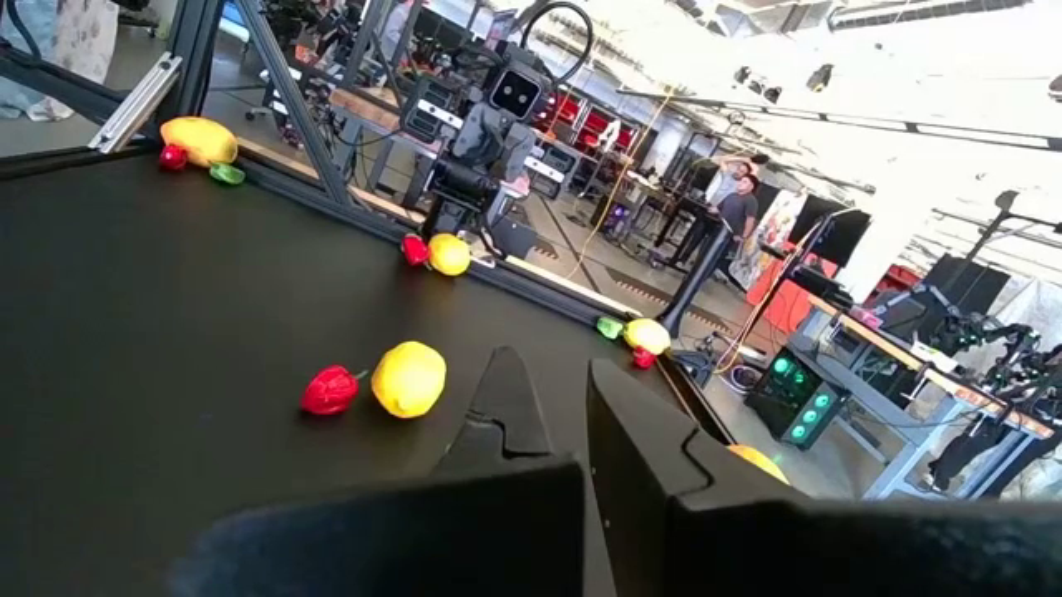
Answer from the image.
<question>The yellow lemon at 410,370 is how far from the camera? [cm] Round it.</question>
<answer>Its depth is about 38 centimetres.</answer>
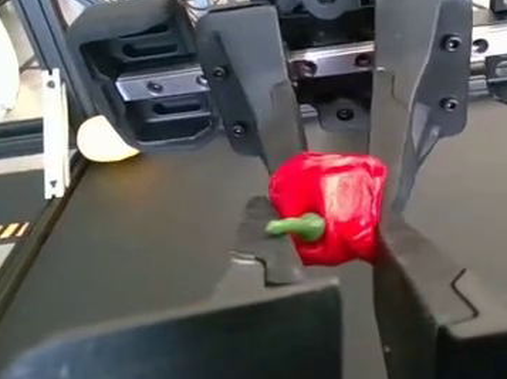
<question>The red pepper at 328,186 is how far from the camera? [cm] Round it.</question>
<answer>Its depth is about 11 centimetres.</answer>
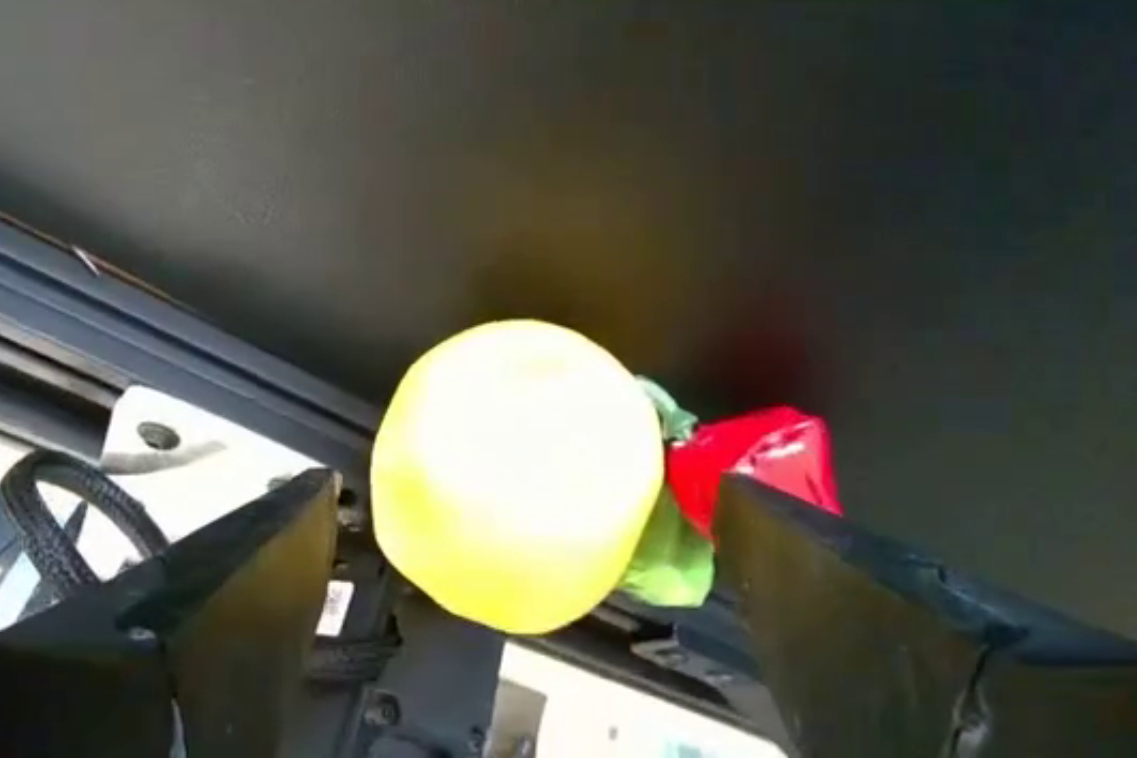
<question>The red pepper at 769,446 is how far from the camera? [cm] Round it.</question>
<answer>Its depth is about 13 centimetres.</answer>
